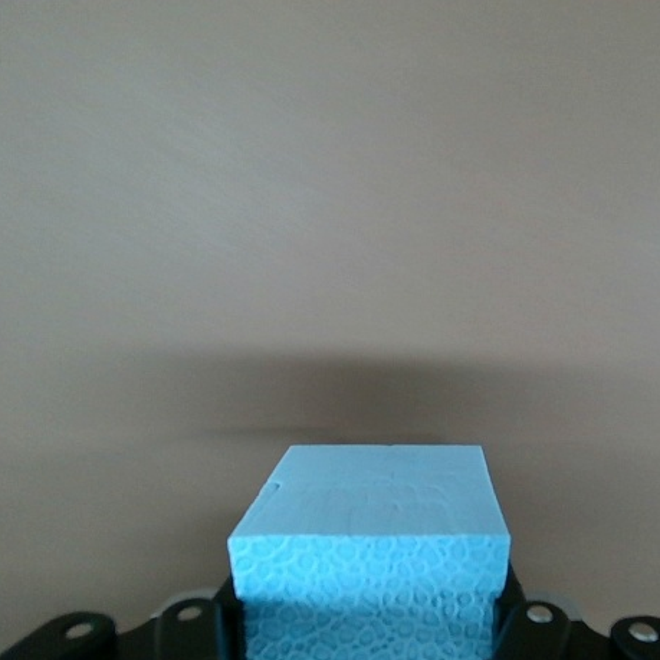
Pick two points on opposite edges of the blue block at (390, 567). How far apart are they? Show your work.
True size: about 6.1 cm
Edges: (232, 567), (506, 567)
Apparent size = 506 - 232 = 274 px
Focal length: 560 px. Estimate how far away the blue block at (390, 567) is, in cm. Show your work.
Depth = focal length * true size / apparent size = 560 * 6.1 / 274 = 12.5 cm
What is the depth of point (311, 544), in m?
0.125
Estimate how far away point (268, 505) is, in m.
0.140
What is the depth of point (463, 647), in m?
0.129
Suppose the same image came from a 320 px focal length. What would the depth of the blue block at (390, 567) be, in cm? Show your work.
Depth = focal length * true size / apparent size = 320 * 6.1 / 274 = 7.1 cm
